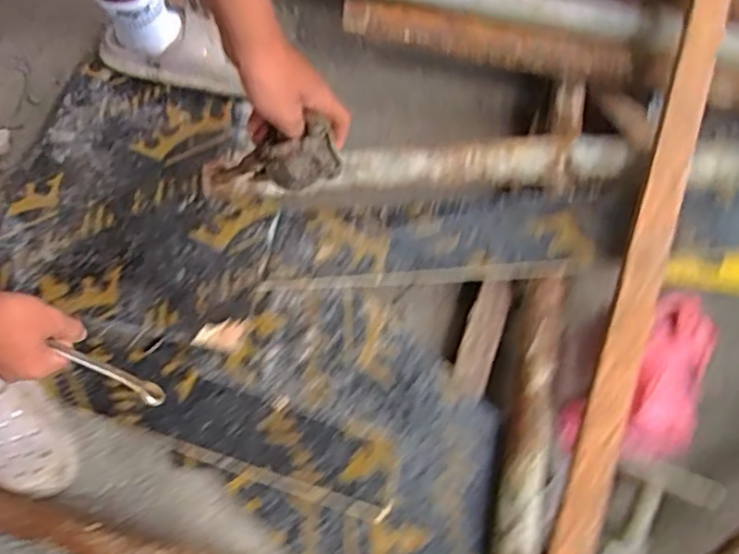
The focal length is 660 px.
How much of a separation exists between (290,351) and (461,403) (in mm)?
233

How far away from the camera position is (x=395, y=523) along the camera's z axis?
808 millimetres

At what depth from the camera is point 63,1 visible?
1.059 m

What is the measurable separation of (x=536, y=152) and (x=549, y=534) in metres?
0.468

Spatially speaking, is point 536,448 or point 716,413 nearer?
point 536,448

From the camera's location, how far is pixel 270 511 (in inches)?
31.95

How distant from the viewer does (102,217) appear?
0.887m

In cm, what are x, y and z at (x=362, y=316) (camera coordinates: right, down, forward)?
(-1.0, 5.3, 89.2)

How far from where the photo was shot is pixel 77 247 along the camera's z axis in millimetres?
860

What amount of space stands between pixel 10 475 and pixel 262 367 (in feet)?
1.111

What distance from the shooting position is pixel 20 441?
31.71 inches

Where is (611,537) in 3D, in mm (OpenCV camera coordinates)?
(283, 306, 795)

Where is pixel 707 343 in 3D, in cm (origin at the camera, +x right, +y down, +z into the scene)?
(45.6, 8.9, 92.6)

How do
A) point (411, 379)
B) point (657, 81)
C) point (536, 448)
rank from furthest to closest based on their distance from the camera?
1. point (657, 81)
2. point (411, 379)
3. point (536, 448)

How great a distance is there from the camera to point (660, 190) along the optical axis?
2.690ft

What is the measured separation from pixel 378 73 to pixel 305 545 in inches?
27.28

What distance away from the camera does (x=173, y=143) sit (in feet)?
3.136

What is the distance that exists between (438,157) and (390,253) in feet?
0.466

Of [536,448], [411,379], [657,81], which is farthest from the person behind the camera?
[657,81]

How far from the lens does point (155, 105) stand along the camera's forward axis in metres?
0.985

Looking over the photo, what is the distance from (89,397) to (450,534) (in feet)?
1.626

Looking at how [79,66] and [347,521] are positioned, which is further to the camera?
[79,66]

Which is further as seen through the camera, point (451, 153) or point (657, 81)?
point (657, 81)
